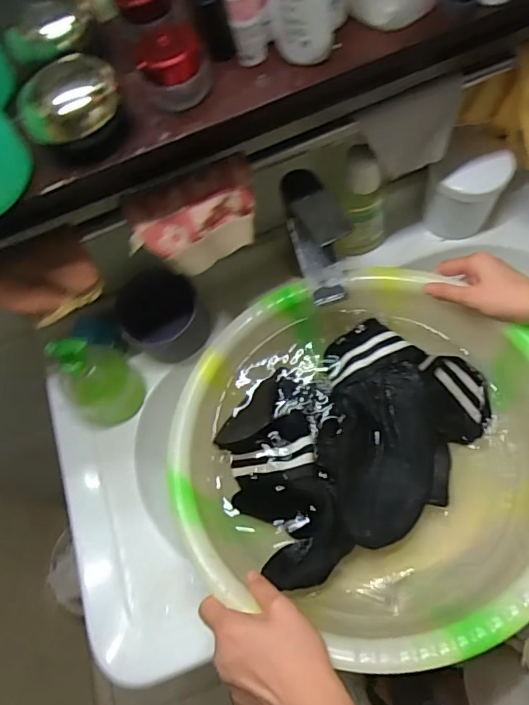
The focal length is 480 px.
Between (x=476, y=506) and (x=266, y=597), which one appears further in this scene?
(x=476, y=506)

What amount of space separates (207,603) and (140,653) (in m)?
0.173

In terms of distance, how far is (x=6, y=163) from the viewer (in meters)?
0.357

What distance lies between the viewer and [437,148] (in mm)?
525

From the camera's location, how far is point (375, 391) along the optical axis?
0.529m

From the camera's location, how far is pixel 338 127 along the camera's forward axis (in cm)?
46.1

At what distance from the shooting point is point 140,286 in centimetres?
67.0

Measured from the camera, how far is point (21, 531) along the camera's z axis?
1.178 m

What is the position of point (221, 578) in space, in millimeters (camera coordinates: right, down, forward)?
(-38, 200, 423)

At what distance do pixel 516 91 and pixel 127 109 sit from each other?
1.265ft

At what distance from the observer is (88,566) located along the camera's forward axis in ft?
1.855

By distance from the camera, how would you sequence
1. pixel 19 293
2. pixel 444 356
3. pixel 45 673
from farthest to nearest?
pixel 45 673, pixel 444 356, pixel 19 293

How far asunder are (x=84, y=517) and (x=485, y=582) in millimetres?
454

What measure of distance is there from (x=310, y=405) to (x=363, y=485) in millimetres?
104

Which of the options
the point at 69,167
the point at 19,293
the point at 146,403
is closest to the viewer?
the point at 69,167

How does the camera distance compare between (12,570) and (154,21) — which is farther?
(12,570)

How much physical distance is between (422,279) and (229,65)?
29.3cm

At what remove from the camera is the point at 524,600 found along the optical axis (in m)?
0.355

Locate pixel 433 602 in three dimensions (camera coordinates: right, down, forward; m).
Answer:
(0.161, 0.239, 0.458)

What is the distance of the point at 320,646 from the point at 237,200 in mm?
391

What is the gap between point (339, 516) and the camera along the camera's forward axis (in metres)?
0.485

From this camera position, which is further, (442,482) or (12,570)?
(12,570)

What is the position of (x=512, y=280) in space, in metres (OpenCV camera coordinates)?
(0.236, -0.069, 0.457)
